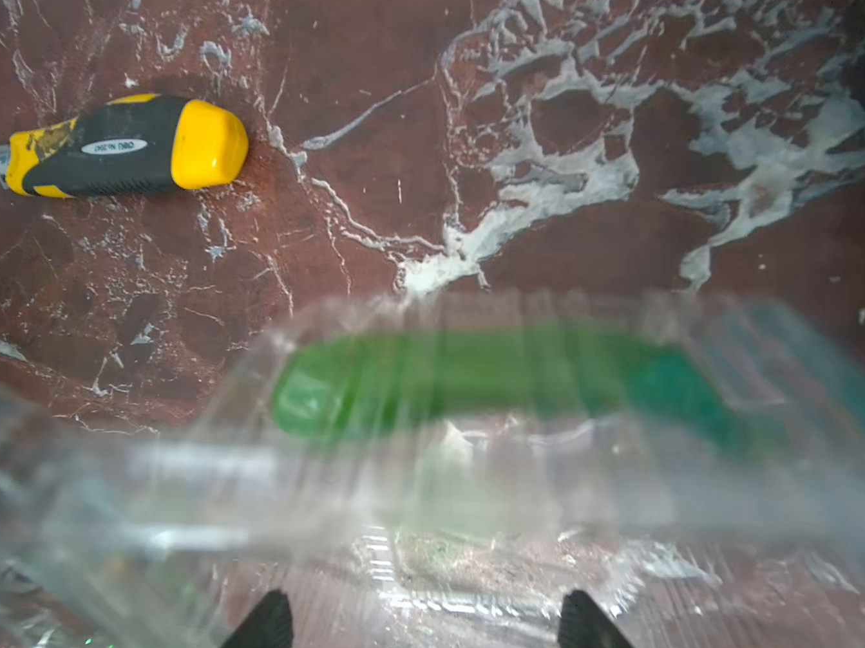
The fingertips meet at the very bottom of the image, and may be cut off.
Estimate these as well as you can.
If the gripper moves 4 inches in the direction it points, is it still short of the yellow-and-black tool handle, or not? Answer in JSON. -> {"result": true}
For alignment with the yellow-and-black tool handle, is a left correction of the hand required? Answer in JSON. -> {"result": true}
